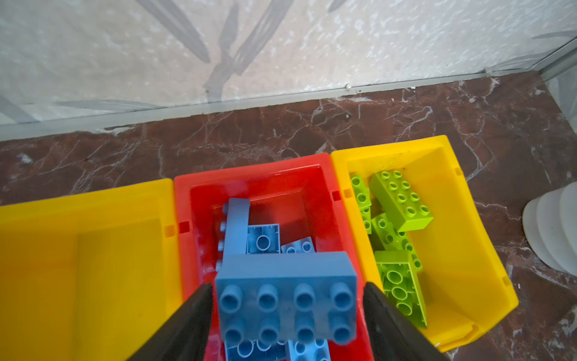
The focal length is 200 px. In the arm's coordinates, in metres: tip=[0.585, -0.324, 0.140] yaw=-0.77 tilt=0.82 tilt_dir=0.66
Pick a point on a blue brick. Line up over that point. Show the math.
Blue brick: pixel (285, 299)
Where the gripper would land: (287, 293)
Gap right in the image ~ -0.003 m
Gap up in the image ~ 0.000 m
Image right, in the arm's axes = (cos(yaw), sin(yaw)) = (cos(-0.77), sin(-0.77)) = (0.718, -0.696)
Image up, in the arm's axes = (-sin(yaw), cos(yaw)) = (0.696, 0.718)
Move = gap right * image right + gap up * image up = -0.003 * (0.718, -0.696) + 0.000 * (0.696, 0.718) = (-0.002, 0.002) m
Goal = tip + move = (0.585, -0.324) + (-0.002, 0.002) = (0.583, -0.322) m
Length of the move = sqrt((-0.002)**2 + 0.002**2) = 0.003 m
Lined up already (within 0.02 m)? 0.003 < 0.02, so yes
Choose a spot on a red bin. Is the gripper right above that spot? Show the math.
Red bin: pixel (249, 171)
Where the gripper would land: (287, 293)
Gap right in the image ~ -0.022 m
Gap up in the image ~ 0.072 m
Image right, in the arm's axes = (cos(yaw), sin(yaw)) = (cos(-0.77), sin(-0.77)) = (0.718, -0.696)
Image up, in the arm's axes = (-sin(yaw), cos(yaw)) = (0.696, 0.718)
Move = gap right * image right + gap up * image up = -0.022 * (0.718, -0.696) + 0.072 * (0.696, 0.718) = (0.034, 0.067) m
Goal = tip + move = (0.585, -0.324) + (0.034, 0.067) = (0.619, -0.257) m
Length of the move = sqrt(0.034**2 + 0.067**2) = 0.075 m
Lined up (within 0.02 m)? 0.075 >= 0.02, so no
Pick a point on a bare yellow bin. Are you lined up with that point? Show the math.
Bare yellow bin: pixel (93, 200)
Where the gripper would land: (287, 293)
Gap right in the image ~ -0.122 m
Gap up in the image ~ 0.048 m
Image right, in the arm's axes = (cos(yaw), sin(yaw)) = (cos(-0.77), sin(-0.77)) = (0.718, -0.696)
Image up, in the arm's axes = (-sin(yaw), cos(yaw)) = (0.696, 0.718)
Move = gap right * image right + gap up * image up = -0.122 * (0.718, -0.696) + 0.048 * (0.696, 0.718) = (-0.054, 0.119) m
Goal = tip + move = (0.585, -0.324) + (-0.054, 0.119) = (0.531, -0.205) m
Length of the move = sqrt((-0.054)**2 + 0.119**2) = 0.131 m
Lined up (within 0.02 m)? 0.131 >= 0.02, so no
